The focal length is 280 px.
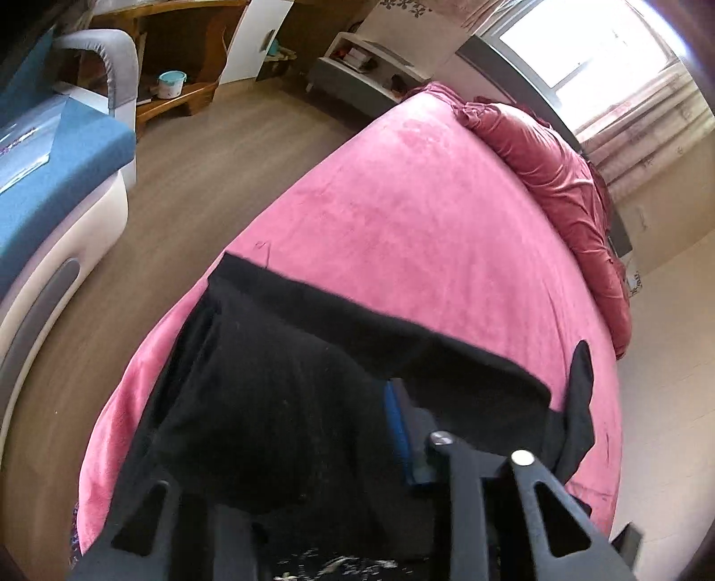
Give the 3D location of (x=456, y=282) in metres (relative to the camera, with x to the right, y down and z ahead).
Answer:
(0.122, -0.033, 0.305)

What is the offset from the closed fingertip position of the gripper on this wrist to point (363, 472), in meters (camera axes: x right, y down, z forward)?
(0.008, 0.063, 0.015)

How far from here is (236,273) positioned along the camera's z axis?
0.191 metres

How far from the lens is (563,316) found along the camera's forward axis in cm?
49.9

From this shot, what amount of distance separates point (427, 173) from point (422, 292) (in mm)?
247

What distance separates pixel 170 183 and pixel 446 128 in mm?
849

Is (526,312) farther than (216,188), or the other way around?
(216,188)

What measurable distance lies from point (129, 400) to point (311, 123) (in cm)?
140.5

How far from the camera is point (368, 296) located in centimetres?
24.1

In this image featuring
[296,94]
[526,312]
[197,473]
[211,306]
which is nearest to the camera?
[197,473]

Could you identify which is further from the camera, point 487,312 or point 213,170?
point 213,170

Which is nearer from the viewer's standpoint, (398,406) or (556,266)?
(398,406)

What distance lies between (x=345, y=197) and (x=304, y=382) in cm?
21.4

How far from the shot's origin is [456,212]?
38.1 cm

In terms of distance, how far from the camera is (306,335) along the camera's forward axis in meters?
0.178

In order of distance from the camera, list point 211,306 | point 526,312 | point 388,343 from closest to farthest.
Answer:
point 211,306
point 388,343
point 526,312

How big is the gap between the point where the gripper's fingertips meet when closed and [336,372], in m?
0.037

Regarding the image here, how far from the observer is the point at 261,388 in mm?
144

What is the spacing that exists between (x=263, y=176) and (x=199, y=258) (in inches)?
16.13

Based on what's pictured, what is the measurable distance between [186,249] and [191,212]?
0.430 feet

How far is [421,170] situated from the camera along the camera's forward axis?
39.3cm

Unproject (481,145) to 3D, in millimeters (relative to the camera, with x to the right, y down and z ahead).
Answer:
(429, -548, 717)

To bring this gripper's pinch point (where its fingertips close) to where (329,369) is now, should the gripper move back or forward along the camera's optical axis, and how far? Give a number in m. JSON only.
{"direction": "forward", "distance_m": 0.036}

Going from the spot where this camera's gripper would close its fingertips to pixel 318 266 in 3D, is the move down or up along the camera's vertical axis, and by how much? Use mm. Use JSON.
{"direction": "up", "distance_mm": 73}

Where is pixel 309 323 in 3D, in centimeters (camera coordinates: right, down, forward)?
(-2.9, 0.9, 19.2)

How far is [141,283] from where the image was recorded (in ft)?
1.785

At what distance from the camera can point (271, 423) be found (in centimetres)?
13.7
